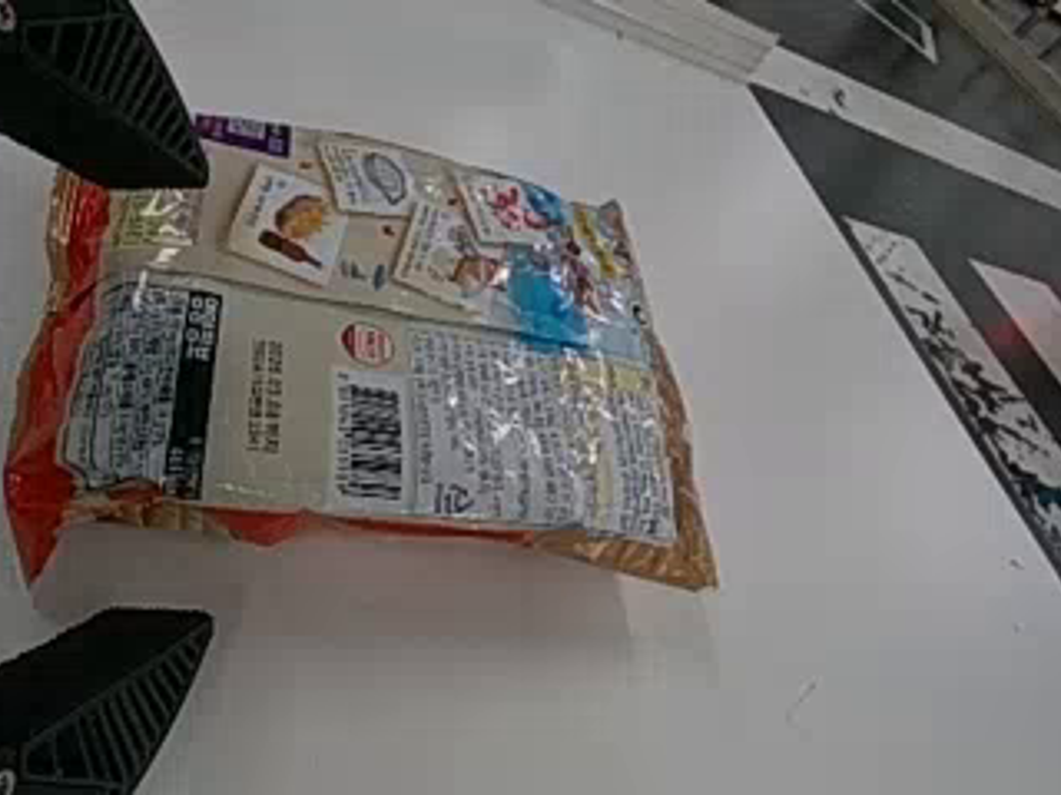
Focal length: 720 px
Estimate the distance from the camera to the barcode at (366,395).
Looking through the camera, the barcode at (366,395) is about 19.4 centimeters away.
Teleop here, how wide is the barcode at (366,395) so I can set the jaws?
The barcode at (366,395) has a width of 1.6 centimeters.
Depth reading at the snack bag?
The snack bag lies at roughly 19.9 centimeters from the camera.
